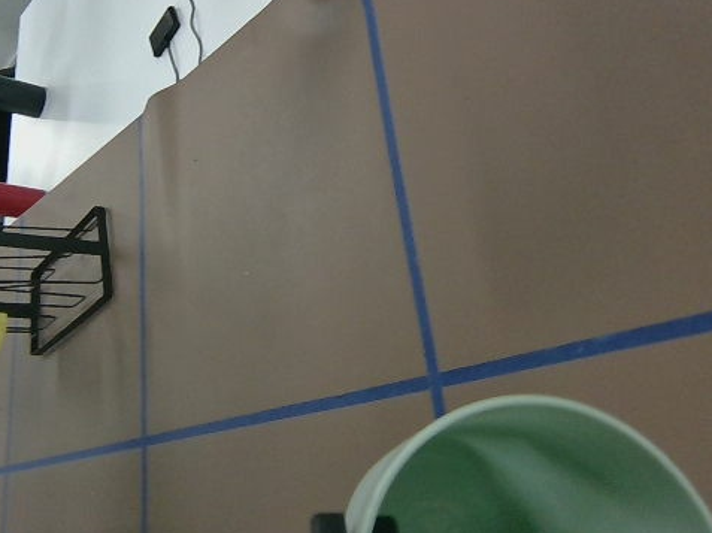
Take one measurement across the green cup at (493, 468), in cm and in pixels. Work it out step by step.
Real size: about 7.7 cm
Endpoints: (372, 468), (676, 468)
Size in the image = 676 - 372 = 304 px
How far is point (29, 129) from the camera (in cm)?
154.0
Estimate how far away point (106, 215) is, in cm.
92.5
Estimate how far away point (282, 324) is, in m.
0.61
